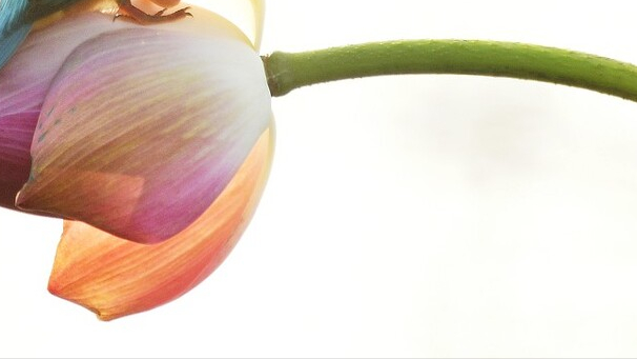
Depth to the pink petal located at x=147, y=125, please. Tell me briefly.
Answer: Roughly 17.7 inches from the viewpoint.
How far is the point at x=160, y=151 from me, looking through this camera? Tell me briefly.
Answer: 17.7 inches or so.
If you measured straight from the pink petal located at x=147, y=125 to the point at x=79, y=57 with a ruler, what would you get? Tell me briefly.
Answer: Close to 1.0 inches.
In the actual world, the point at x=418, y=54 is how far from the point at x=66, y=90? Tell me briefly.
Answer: Looks like 3.5 inches.
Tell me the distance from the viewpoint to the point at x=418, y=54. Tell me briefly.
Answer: Roughly 16.7 inches.
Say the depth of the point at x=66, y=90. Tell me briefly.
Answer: Close to 17.7 inches.
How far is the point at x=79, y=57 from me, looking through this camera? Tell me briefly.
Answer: 18.0 inches.
